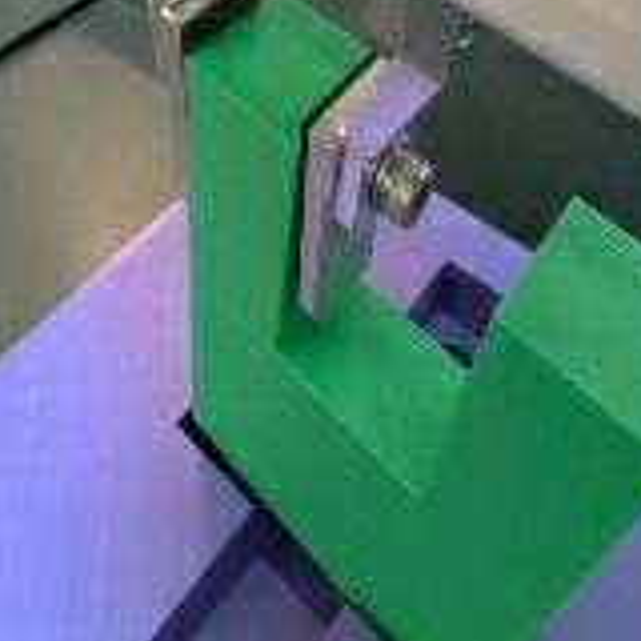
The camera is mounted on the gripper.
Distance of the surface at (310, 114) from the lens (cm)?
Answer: 12
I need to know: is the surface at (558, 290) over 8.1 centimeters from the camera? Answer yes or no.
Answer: yes
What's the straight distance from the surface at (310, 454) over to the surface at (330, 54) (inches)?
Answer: 3
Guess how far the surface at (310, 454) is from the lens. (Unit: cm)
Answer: 16
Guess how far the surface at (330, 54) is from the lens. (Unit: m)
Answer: 0.13
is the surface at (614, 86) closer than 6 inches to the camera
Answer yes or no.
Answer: yes
